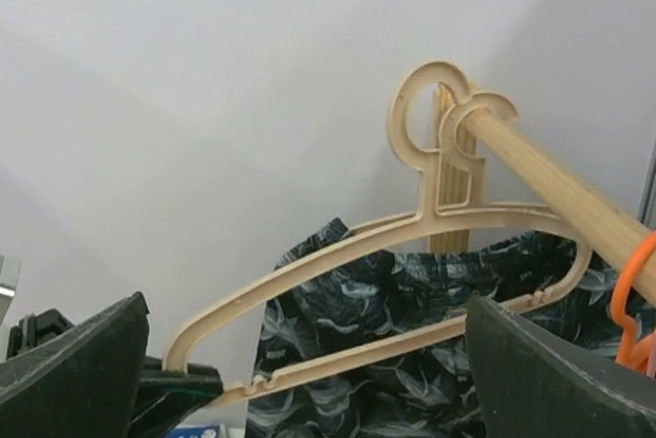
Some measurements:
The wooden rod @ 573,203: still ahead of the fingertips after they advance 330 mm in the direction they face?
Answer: No
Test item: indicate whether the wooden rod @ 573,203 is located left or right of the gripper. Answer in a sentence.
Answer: Pretty sure it's right.
